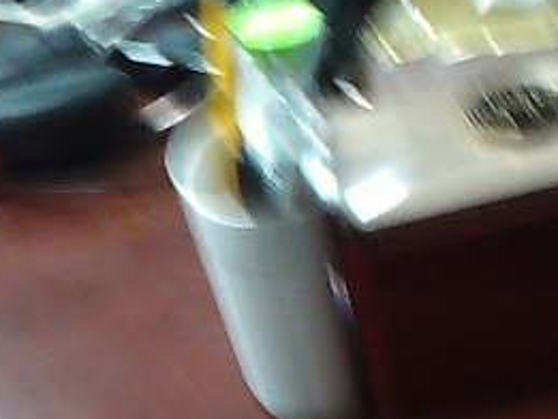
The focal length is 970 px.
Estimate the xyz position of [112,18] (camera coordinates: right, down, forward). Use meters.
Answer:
(-0.136, -0.158, 0.833)

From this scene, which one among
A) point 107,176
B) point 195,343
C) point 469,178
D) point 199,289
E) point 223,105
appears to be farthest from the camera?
point 107,176

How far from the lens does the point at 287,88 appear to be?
1.285 ft

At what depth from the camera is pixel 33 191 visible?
0.606m

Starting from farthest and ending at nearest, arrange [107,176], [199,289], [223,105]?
[107,176] > [199,289] > [223,105]

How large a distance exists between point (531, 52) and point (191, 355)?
0.201 m

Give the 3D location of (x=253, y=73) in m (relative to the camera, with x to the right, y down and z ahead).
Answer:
(-0.010, -0.052, 0.380)

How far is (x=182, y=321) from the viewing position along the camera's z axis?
0.449m

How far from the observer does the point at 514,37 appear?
1.419ft

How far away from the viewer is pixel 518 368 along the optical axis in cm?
34.8

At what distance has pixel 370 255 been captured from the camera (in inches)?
12.60

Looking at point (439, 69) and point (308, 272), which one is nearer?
point (308, 272)

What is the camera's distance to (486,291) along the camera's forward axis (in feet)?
1.084

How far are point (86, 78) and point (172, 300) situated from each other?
210 mm

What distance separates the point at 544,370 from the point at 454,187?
3.29 inches

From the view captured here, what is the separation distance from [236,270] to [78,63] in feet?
1.156

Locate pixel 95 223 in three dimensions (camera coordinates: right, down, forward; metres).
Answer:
(-0.100, 0.008, 0.553)

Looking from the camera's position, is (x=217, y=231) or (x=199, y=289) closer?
(x=217, y=231)

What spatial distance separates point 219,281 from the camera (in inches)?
13.79

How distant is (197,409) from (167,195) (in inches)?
7.69

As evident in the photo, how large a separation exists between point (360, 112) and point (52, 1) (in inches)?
20.34

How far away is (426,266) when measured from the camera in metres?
0.324
